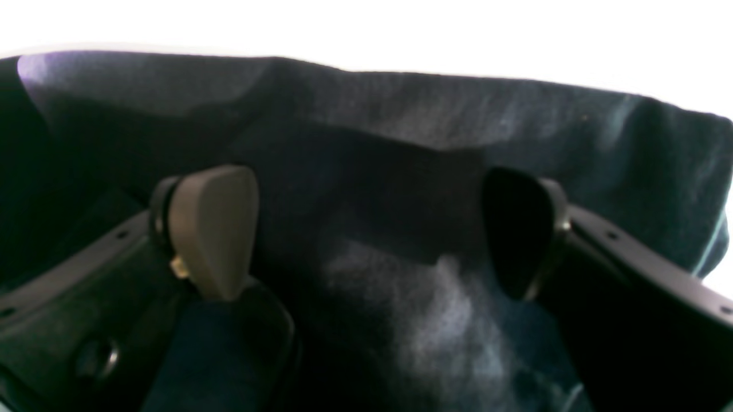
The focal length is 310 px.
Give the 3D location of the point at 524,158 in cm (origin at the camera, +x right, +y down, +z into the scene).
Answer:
(4.4, -1.3, 8.7)

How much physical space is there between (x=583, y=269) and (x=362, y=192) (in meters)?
0.05

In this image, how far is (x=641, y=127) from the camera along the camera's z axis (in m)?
0.08

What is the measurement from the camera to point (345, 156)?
87 mm

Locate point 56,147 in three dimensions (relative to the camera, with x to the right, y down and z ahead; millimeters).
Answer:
(-92, -17, 91)

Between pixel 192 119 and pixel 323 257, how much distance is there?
5.3cm

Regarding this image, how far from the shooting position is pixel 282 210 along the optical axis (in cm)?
8.9

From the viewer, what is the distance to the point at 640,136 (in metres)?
0.09

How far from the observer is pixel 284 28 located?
10.8 centimetres

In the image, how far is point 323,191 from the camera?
8.9cm

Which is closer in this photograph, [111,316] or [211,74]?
[111,316]

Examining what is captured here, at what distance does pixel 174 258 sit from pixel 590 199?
0.11m

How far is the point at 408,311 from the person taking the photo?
8.9cm

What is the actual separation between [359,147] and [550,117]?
0.172ft

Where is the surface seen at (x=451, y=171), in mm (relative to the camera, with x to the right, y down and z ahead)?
(24, -10, 88)

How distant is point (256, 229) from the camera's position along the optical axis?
8.9 cm

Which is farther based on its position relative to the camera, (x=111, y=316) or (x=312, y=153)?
(x=312, y=153)

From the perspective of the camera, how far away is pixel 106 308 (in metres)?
0.06

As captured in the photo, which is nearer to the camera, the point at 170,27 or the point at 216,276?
the point at 216,276

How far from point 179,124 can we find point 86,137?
0.03 metres
